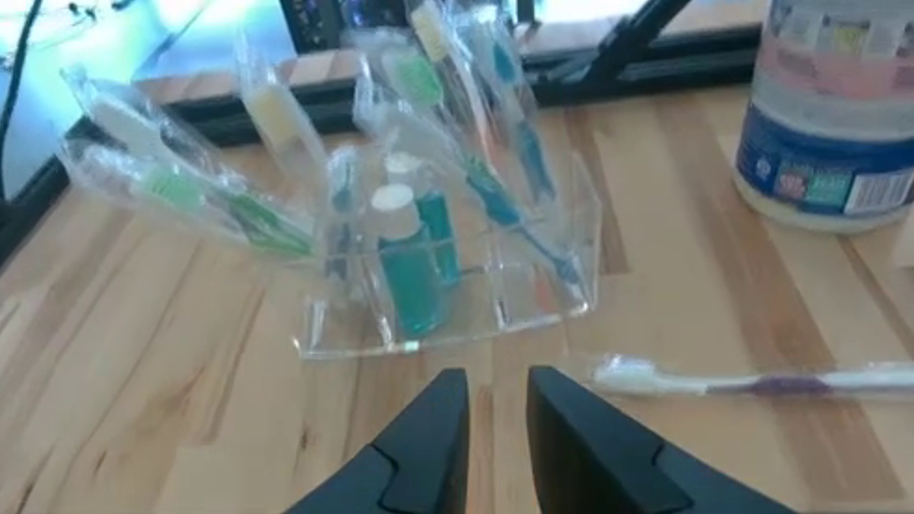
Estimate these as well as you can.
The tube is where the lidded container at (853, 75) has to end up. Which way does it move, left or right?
Left
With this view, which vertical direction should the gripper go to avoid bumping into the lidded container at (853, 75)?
Down
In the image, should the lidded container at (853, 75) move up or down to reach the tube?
Down
